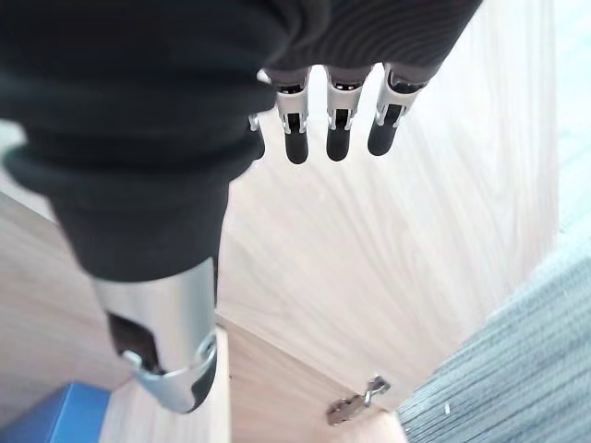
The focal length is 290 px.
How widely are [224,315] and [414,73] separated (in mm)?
340

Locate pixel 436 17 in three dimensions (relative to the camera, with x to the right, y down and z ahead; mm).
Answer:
(35, -49, 65)

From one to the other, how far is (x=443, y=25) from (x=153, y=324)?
9.6cm

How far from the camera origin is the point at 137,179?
4.9cm

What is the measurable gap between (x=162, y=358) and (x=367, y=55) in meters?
0.09

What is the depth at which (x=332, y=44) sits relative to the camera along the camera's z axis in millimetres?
70

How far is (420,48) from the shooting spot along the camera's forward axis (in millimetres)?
75

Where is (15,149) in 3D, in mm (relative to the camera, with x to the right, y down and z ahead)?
(-49, -16, 54)

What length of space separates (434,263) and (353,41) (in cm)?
45.6

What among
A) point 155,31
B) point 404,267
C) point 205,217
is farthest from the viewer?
point 404,267

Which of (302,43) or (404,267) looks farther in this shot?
(404,267)

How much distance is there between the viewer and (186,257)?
0.06 m

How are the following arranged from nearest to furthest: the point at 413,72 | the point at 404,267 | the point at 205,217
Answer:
the point at 205,217, the point at 413,72, the point at 404,267

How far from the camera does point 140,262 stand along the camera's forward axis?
0.06 m

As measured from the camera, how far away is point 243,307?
0.38 m

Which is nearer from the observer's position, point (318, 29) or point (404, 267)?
point (318, 29)

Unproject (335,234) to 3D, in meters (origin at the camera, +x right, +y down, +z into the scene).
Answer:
(0.069, 0.000, 0.371)

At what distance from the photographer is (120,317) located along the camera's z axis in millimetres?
66

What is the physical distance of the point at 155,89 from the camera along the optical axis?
1.75 inches

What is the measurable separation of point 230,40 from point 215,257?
4.5 cm

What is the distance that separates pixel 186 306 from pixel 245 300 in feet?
1.03

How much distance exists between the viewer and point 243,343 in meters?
0.41

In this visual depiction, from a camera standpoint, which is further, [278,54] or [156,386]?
[156,386]
